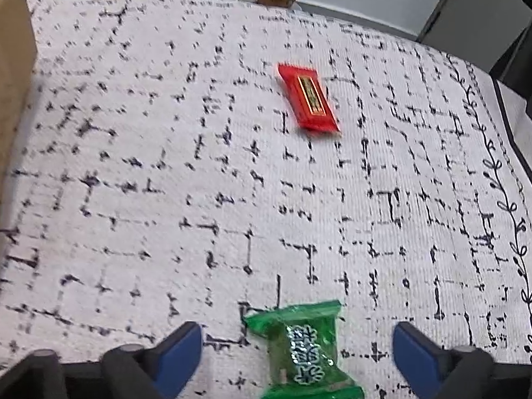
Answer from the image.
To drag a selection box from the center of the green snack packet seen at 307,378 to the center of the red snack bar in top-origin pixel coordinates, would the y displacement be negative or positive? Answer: negative
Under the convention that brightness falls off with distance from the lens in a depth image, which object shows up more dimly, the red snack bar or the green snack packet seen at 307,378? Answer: the red snack bar
